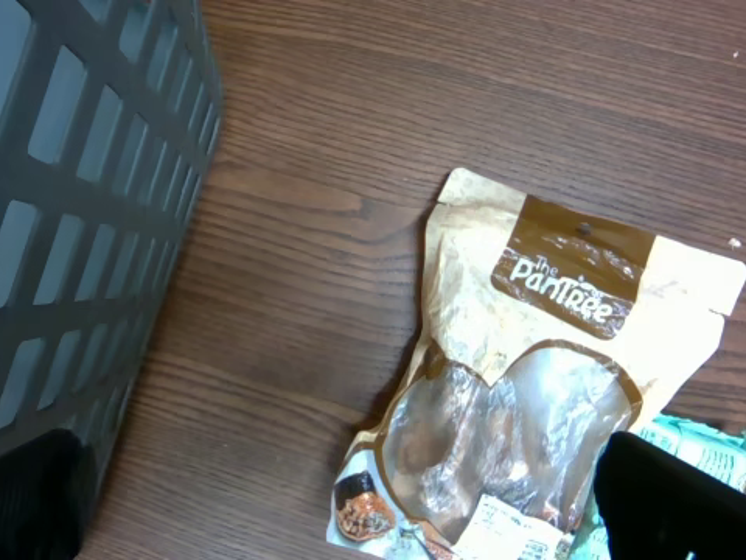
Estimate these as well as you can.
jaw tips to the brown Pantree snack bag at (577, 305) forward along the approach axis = 0.159 m.
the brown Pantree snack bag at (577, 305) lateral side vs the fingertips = Right.
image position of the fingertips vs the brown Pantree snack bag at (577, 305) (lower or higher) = Lower.
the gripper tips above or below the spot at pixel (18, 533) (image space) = Above.
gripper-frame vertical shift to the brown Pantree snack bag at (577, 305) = 0.054 m down.
